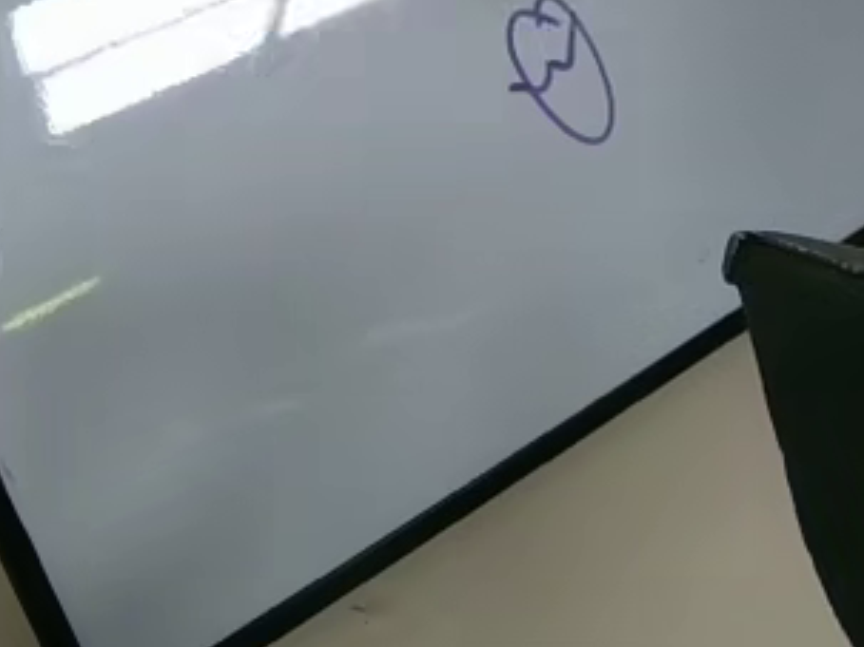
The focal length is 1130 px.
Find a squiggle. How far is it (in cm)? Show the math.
Location: (566, 69)
Opposite edges: (517, 13), (602, 141)
Size in the image = sqrt((602 - 517)^2 + (141 - 13)^2) = 154 px
True size ≈ 2.9 cm
Distance from the camera = focal length * true size / size in the image = 1130 * 2.9 / 154 = 21.3 cm
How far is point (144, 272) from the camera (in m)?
0.18
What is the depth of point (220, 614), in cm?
17.2
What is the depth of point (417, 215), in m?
0.20
